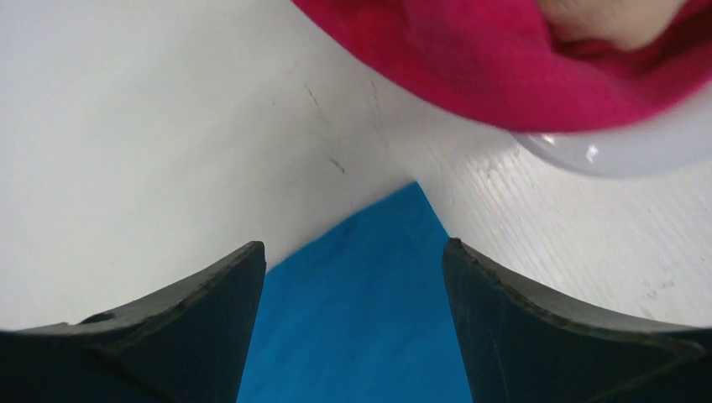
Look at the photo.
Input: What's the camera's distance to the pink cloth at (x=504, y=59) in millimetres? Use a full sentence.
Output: From where the picture was taken, the pink cloth at (x=504, y=59) is about 87 millimetres away.
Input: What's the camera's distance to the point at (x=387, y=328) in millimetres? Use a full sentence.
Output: From where the picture was taken, the point at (x=387, y=328) is about 222 millimetres away.
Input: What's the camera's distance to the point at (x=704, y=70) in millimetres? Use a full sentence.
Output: From where the picture was taken, the point at (x=704, y=70) is about 97 millimetres away.
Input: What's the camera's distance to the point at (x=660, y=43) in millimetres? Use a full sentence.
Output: From where the picture was taken, the point at (x=660, y=43) is about 112 millimetres away.
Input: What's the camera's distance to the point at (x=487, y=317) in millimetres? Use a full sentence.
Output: From where the picture was taken, the point at (x=487, y=317) is about 99 millimetres away.
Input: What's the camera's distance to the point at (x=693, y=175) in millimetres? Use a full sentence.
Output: From where the picture was taken, the point at (x=693, y=175) is about 187 millimetres away.
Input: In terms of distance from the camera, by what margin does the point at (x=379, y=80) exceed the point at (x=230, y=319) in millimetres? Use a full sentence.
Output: Relative to the camera, the point at (x=379, y=80) is deeper than the point at (x=230, y=319) by 99 millimetres.
